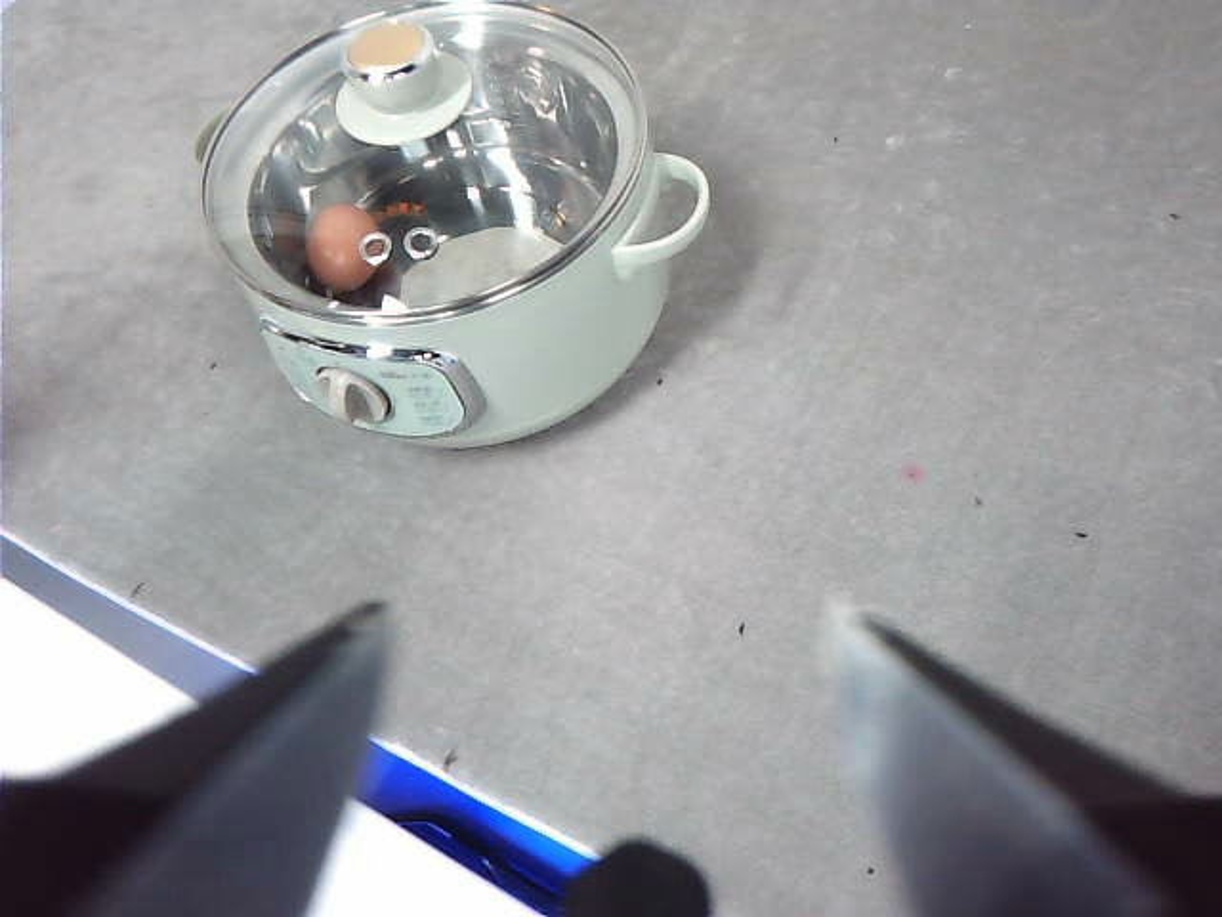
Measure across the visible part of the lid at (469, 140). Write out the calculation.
Real span: about 23.4 cm
Edges: (224, 253), (626, 69)
Apparent span = sqrt((626 - 224)^2 + (253 - 69)^2) = 442 px
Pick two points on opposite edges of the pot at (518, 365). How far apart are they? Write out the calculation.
Real span: about 23.9 cm
Edges: (266, 345), (642, 94)
Apparent span = sqrt((642 - 266)^2 + (345 - 94)^2) = 452 px
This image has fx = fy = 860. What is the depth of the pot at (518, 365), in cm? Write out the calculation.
Depth = focal length * real span / apparent span = 860 * 23.9 / 452 = 45.5 cm
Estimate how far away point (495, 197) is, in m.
0.56
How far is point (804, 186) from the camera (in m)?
0.59
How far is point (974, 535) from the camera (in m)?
0.46
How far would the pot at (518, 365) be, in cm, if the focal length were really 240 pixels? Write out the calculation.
Depth = focal length * real span / apparent span = 240 * 23.9 / 452 = 12.7 cm
